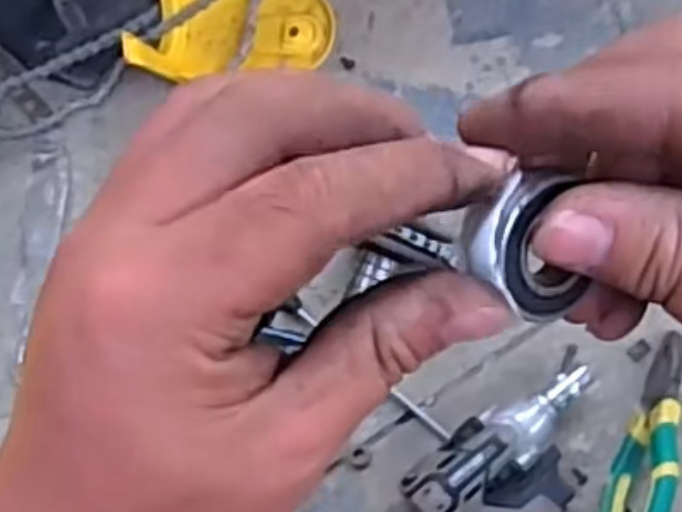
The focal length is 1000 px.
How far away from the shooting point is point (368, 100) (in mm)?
222

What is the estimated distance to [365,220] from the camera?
0.203 m

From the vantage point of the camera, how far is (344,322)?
224 millimetres

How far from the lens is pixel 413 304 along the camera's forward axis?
21.9cm

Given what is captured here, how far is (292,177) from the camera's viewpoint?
0.203 metres

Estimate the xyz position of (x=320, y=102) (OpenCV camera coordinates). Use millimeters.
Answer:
(-4, -32, 219)

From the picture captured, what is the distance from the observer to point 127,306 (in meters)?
0.200

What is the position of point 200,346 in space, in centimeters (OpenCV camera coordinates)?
(-2.8, 1.8, 19.8)

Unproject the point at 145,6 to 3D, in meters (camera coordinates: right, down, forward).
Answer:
(-0.166, -0.209, 0.877)

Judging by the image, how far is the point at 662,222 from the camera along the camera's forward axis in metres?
0.215

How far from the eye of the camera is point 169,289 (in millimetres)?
198

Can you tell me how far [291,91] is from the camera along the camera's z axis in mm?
218
